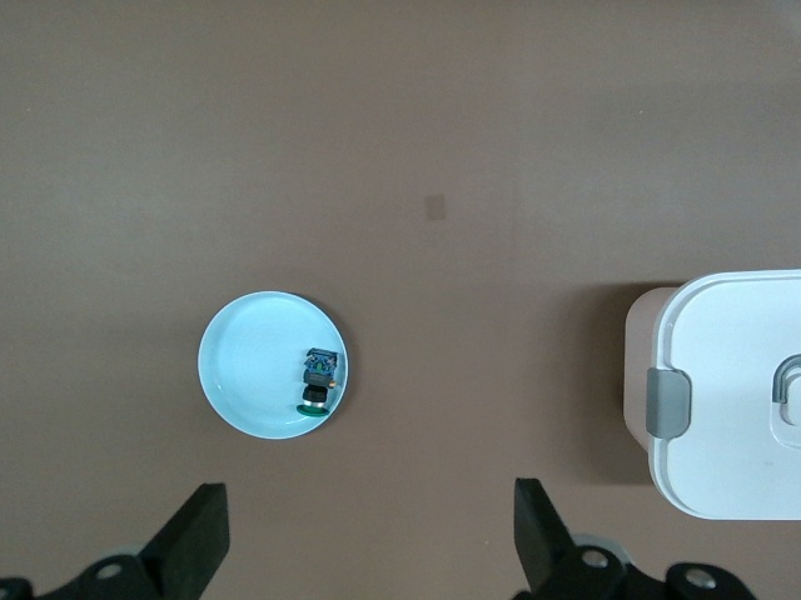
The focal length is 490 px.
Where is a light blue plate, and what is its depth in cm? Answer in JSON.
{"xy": [257, 343], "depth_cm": 60.4}
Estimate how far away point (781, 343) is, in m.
0.435
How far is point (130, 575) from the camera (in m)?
0.101
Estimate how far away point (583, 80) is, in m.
0.562
